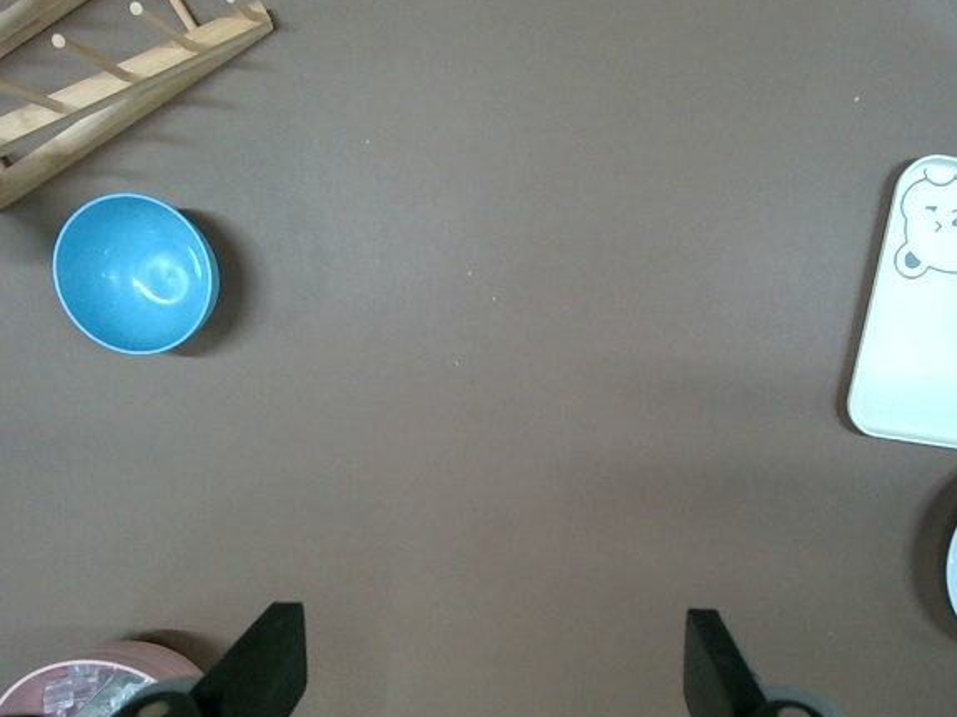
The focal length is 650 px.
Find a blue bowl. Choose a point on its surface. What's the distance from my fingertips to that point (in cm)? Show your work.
Where the fingertips would meet: pixel (497, 643), depth ≈ 16.4 cm
Blue bowl: pixel (135, 268), depth ≈ 57.5 cm
Forward = object depth - fingertip depth = 57.5 - 16.4 = 41.1 cm
Right of the fingertips ≈ -35.1 cm
Down from the fingertips ≈ -18.0 cm
Distance = sqrt(forward^2 + right^2 + down^2) = sqrt(41.1^2 + (-35.1)^2 + (-18.0)^2) = 57.0 cm
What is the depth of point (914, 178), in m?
0.594
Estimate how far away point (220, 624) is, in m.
0.647
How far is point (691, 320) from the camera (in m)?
0.612
